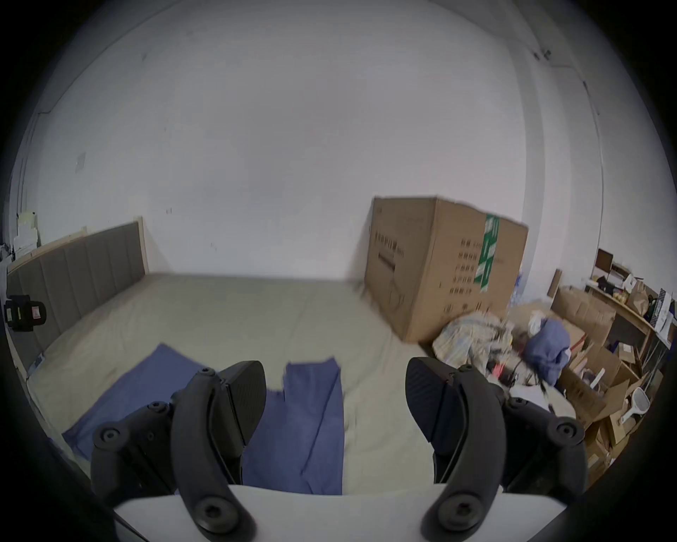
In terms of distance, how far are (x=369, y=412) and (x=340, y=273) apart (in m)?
0.880

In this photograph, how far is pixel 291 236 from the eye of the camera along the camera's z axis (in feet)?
3.605

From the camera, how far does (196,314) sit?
0.673 m

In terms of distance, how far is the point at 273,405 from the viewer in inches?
14.80

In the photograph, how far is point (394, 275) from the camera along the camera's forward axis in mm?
798

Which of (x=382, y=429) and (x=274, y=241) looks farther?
(x=274, y=241)

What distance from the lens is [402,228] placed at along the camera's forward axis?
74.0cm

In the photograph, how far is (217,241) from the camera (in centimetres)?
103.9

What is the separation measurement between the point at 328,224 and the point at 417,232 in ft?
1.949

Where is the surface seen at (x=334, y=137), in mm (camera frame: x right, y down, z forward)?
(-21, -736, 944)

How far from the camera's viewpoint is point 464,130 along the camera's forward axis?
38.01 inches

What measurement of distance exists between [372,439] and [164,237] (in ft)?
4.847

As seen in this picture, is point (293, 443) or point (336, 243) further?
point (336, 243)

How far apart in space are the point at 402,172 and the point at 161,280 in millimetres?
1578

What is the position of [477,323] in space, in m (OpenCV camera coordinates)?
(0.498, 0.185, 0.591)

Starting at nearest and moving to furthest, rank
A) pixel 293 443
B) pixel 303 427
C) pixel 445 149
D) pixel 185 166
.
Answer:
1. pixel 293 443
2. pixel 303 427
3. pixel 185 166
4. pixel 445 149

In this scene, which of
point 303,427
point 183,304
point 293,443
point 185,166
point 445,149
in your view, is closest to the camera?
point 293,443

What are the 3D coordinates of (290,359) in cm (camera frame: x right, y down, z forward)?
(-14.1, 25.9, 54.6)

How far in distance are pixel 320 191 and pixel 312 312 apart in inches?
25.43

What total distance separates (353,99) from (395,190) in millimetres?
604

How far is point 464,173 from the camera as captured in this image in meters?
1.078

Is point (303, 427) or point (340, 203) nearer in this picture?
point (303, 427)

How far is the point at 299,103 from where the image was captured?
0.844 metres
